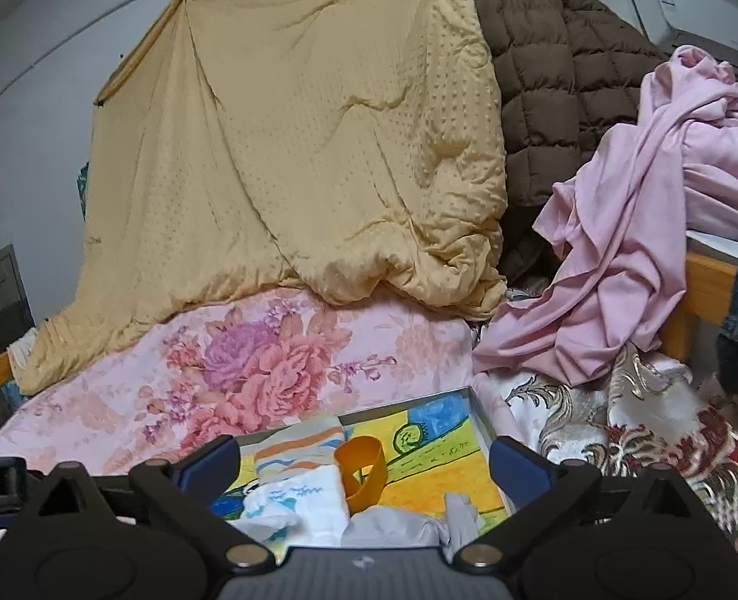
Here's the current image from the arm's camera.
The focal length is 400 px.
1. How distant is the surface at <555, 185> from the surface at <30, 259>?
1750 millimetres.
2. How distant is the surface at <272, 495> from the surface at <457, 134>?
573 millimetres.
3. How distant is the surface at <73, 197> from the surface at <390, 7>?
1205 millimetres.
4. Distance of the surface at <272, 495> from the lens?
307 millimetres.
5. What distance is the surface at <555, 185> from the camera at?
482 millimetres.
